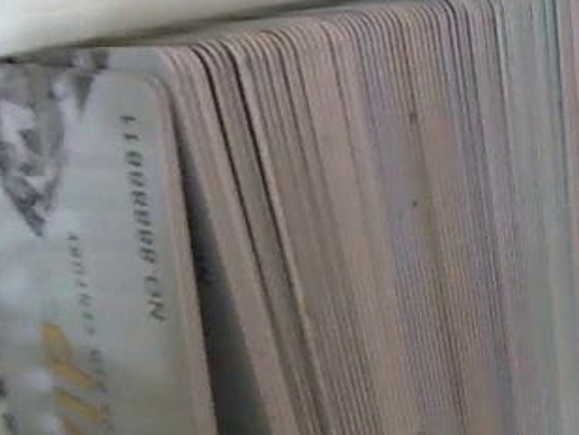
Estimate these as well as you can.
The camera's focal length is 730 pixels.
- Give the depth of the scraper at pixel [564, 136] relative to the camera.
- I can't tell, because I don't see any scraper.
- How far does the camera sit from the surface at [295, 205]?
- About 8.5cm
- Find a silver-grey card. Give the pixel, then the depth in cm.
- [100, 349], 9.6cm
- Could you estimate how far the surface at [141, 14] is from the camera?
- About 10.0cm
